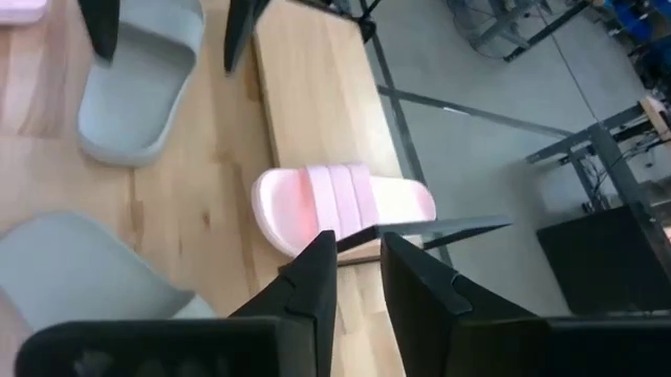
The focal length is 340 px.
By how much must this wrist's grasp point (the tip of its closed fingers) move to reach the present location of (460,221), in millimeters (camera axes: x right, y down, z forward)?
(107, 14, 209)

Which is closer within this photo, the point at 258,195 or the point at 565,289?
the point at 258,195

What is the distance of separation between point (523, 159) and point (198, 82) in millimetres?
2794

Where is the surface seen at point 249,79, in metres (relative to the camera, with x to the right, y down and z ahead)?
(-0.120, -0.151, 0.482)

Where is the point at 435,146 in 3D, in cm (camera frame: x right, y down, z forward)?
(63.6, -25.3, 214.9)

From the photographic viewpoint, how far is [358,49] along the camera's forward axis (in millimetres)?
577

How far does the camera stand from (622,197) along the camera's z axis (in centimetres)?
217.6

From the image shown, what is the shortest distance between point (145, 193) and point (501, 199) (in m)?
2.359

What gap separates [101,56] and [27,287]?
0.198 m

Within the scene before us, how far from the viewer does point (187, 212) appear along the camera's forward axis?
0.365 metres

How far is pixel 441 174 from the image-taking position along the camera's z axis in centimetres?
206.2

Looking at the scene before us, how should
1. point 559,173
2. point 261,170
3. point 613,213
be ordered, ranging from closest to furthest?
1. point 261,170
2. point 613,213
3. point 559,173

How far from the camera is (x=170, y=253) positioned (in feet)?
1.118

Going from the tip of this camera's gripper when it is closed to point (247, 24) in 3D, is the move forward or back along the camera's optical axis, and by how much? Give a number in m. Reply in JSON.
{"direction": "forward", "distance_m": 0.080}

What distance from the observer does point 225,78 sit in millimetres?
462

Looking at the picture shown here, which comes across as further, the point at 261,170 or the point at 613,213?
the point at 613,213

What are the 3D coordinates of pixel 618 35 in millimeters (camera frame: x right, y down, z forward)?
(4232, -2254, 5052)

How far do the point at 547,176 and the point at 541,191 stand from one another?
0.246 metres

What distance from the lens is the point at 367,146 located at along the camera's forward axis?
19.39 inches

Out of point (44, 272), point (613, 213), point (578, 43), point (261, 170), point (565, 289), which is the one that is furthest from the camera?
point (578, 43)

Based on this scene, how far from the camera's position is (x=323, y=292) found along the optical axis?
0.221ft

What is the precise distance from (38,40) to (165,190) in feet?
0.665

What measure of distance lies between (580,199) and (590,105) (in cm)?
159.3

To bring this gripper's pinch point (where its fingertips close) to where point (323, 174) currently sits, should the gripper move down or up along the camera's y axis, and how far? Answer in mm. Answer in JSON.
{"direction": "up", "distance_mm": 31}

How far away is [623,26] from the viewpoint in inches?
193.55

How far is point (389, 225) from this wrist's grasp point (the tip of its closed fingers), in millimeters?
158

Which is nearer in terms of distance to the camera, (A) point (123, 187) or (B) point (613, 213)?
(A) point (123, 187)
